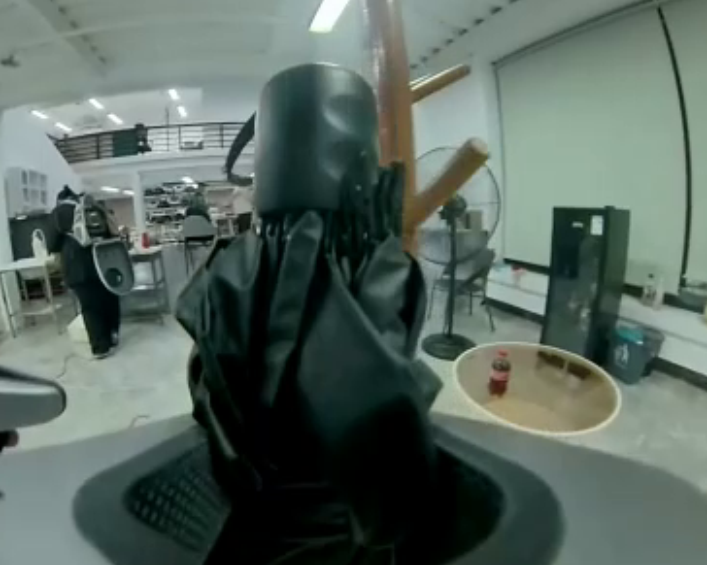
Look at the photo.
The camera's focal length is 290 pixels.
Operator: At what distance from the camera does point (302, 43) appear? Measure in metres. Digits only.
Robot: 2.59
Operator: Which one is closer up, point (480, 268) or point (123, 387)?
Robot: point (123, 387)
Operator: From where this photo was taken, how far away is point (505, 22)? Measure in metres. Digits only.
Robot: 2.07
Operator: how far point (480, 268) from point (302, 43)
Measure in metres. Digits only.
Robot: 2.96
Operator: Which is nearer to us in this shot, point (538, 230) or point (55, 369)?
Robot: point (55, 369)
Operator: how far point (123, 387) from point (55, 369)
Measure in metres. Digits only.
Robot: 0.81
